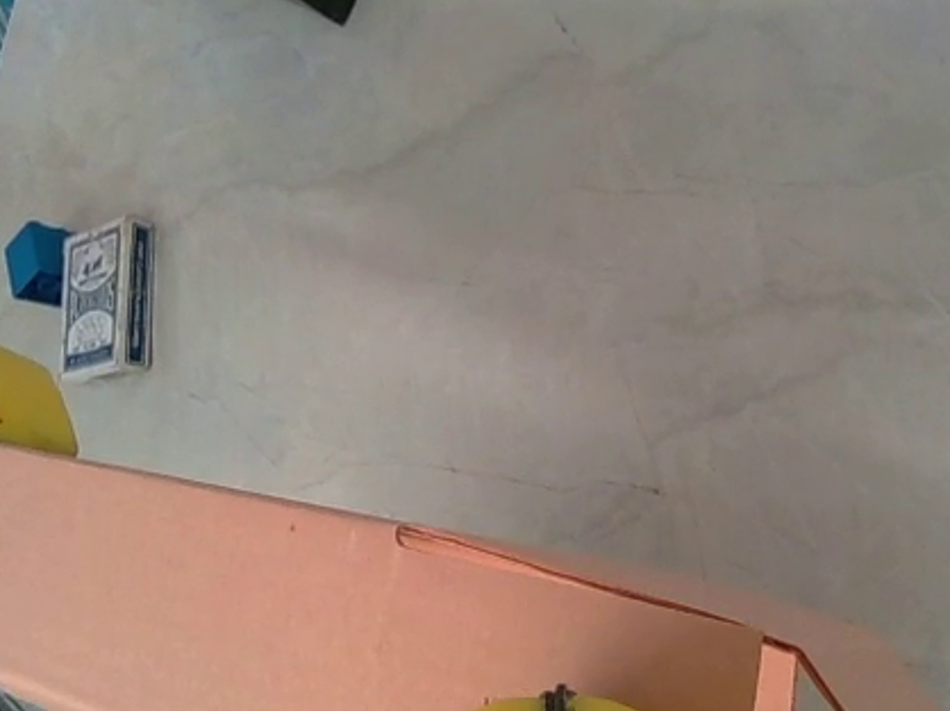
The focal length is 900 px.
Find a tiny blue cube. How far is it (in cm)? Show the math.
Position in the image: (37, 260)
Edge pixels: (29, 300), (39, 224)
Span in the image = sqrt((39 - 29)**2 + (300 - 224)**2) = 77 px
Real span ~ 4.8 cm
Distance from the camera = focal length * real span / span in the image = 900 * 4.8 / 77 = 56.1 cm
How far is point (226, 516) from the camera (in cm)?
12.1
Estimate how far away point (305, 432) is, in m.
0.435
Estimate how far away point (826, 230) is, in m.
0.304
